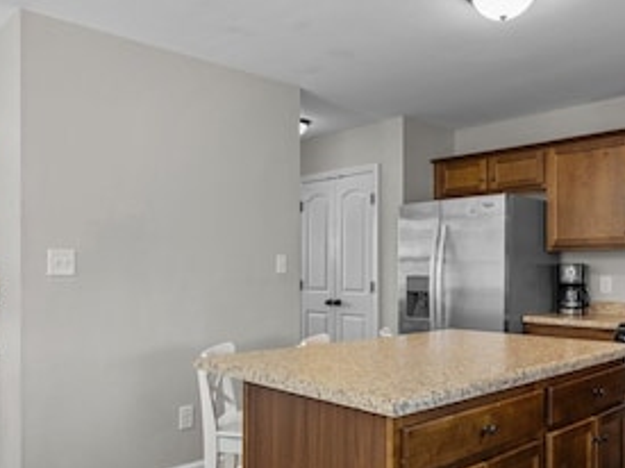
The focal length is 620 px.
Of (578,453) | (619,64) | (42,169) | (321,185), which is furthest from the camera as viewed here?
(321,185)

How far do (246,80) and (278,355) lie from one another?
2.22 m

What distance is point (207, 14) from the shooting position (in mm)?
3008

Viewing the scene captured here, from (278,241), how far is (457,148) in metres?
2.23

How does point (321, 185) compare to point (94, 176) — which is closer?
point (94, 176)

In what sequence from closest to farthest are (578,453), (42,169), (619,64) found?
(578,453) → (42,169) → (619,64)

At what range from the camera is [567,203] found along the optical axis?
4324 mm

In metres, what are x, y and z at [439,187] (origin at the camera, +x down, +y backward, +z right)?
(-0.37, -5.18, 1.04)

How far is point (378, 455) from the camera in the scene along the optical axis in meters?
1.48

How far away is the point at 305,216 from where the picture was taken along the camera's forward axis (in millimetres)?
5727

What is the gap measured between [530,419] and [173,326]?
6.90ft

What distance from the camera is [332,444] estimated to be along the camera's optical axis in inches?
62.8

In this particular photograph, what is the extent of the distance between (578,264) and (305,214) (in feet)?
7.71

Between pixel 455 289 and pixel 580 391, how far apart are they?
2.24 metres

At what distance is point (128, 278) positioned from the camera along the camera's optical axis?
10.7 ft

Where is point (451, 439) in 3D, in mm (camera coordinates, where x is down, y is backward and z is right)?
(538, -1604, 359)

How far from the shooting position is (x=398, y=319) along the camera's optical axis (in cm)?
480

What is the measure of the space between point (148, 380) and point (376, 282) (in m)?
2.31

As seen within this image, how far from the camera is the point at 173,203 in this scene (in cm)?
346

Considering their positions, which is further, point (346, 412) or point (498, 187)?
point (498, 187)

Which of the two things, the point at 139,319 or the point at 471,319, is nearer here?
the point at 139,319

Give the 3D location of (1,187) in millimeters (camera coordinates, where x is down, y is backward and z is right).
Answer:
(-228, -3130, -1571)

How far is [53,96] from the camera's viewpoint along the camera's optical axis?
3019mm
